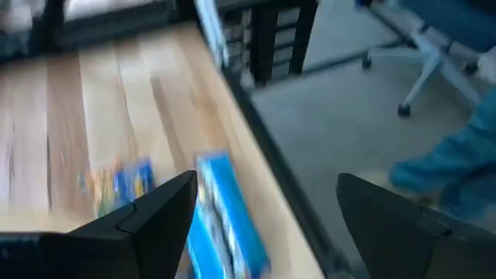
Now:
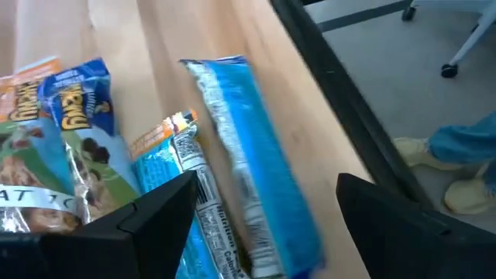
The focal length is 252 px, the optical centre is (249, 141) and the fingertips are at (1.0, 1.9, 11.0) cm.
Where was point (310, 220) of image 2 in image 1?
[261, 243]
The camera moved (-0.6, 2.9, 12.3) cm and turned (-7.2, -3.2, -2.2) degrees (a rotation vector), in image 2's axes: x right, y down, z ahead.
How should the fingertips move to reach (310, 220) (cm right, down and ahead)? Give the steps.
In image 1: (261, 243)
Lens distortion: small
With the camera's turn undone = (261, 243) rotated by (7.2, 3.2, 2.2) degrees = (271, 209)
Shift in x = 271 - 310 = -39 px
Pixels from centre = 271 - 249 = 22 px
Depth = (focal length × move right - pixels from centre × move ahead) / shift = (252 × (-0.6) - 22 × 12.3) / (-39) = (-151.2 - 270.6) / (-39) = -421.8 / (-39) = 10.8 cm
Right of the camera = (x - centre x) × depth / focal length = (310 - 249) × 10.8 / 252 = 2.6 cm
Down from the camera = (y - centre y) × depth / focal length = (220 - 141) × 10.8 / 252 = 3.4 cm
From the fingertips = (right, down, depth) - fingertips = (2.6, 3.4, 10.8) - (1.0, 1.9, 11.0) = (1.6, 1.5, -0.2) cm
Would the fingertips close on that exact spot? maybe
